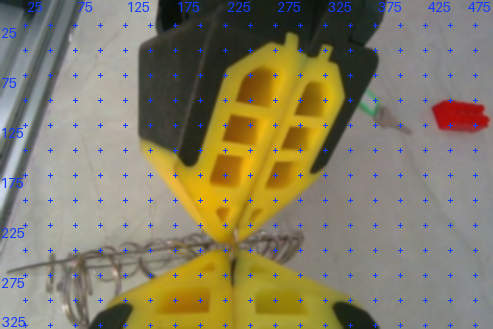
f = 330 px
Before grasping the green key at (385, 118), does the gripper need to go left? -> No.
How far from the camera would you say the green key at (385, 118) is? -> 36.8 cm.
